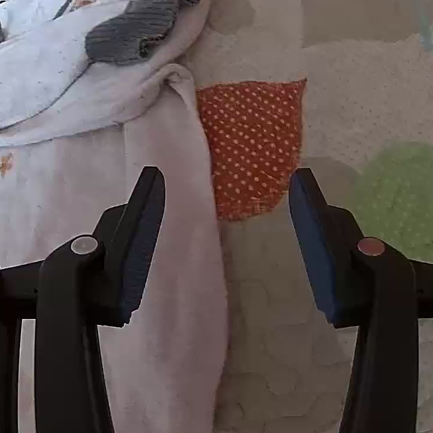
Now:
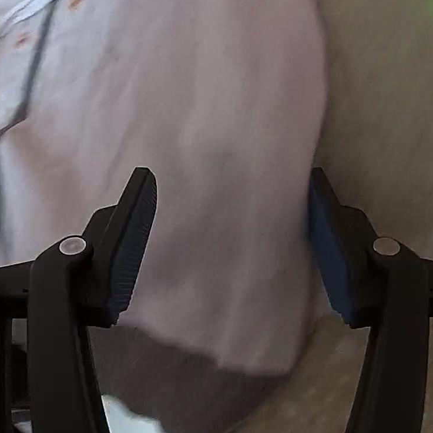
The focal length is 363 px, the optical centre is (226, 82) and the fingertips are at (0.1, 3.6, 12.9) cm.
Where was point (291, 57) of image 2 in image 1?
[198, 312]
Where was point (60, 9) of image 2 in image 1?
out of view
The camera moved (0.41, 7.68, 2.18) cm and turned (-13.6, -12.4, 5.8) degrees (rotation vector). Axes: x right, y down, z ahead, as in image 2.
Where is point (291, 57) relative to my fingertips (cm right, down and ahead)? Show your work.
In image 1: (198, 312)
Lens distortion: too large to triangulate
Estimated depth ≈ 13.9 cm
Right of the camera = (x − centre x) × depth ÷ focal length = (291 − 226) × 13.9 ÷ 363 = 2.5 cm
Down from the camera = (y − centre y) × depth ÷ focal length = (57 − 82) × 13.9 ÷ 363 = -1.0 cm
Offset = (right, down, depth) − fingertips = (2.5, -1.0, 13.9) − (0.1, 3.6, 12.9) = (2.4, -4.6, 1.0) cm
Between the fingers? no
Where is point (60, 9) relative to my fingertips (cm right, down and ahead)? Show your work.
In image 1: out of view, so can't triangulate
Estimated depth ≈ 26.6 cm
Right of the camera ≈ -13.3 cm
Down from the camera ≈ -5.9 cm
Offset = (right, down, depth) − fingertips = (-13.3, -5.9, 26.6) − (0.1, 3.6, 12.9) = (-13.4, -9.5, 13.7) cm
Between the fingers? no
